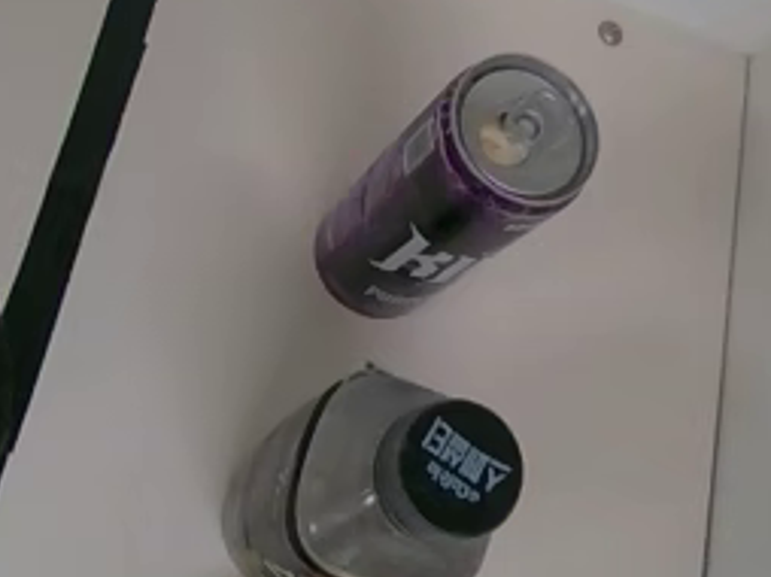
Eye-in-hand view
Can you estimate how wide the can actually is? In cm, please. A rough figure will do. Digits only.
5
So how far away from us is the can in this picture? In cm, please. A rough figure will do. Digits only.
40
